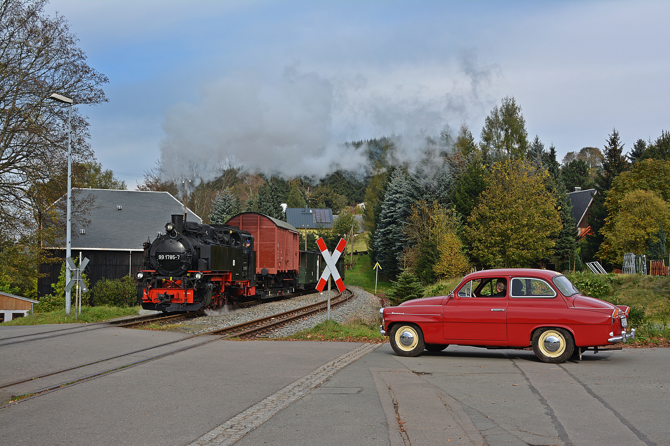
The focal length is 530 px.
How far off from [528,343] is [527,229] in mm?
30151

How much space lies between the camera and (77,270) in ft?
56.8

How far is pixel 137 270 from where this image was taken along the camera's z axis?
38688mm

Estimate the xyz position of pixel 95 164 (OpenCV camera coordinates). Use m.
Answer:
(-28.88, -7.00, 63.72)

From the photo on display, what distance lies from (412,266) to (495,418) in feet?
117

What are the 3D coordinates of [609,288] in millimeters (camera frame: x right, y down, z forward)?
(10046, 2400, 19359)

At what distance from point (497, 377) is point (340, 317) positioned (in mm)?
12925

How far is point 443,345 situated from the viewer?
10.4 metres

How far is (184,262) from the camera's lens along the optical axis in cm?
1806

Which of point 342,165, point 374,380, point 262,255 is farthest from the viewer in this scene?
point 342,165

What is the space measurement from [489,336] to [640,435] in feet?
13.1

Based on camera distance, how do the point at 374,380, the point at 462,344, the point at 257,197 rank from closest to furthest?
the point at 374,380, the point at 462,344, the point at 257,197

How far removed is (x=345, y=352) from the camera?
34.7 ft

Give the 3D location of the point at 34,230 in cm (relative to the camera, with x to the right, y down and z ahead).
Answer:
(-1453, 35, 2553)

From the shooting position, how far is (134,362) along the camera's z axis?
9344 millimetres

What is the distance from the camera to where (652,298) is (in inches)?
765

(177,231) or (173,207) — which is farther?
(173,207)

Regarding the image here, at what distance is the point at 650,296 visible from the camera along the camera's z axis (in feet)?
65.0

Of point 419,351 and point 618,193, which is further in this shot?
point 618,193

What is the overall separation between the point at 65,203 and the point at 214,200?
28.9 meters

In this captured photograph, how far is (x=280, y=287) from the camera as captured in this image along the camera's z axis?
2916 cm

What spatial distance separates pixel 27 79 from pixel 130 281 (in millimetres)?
13175
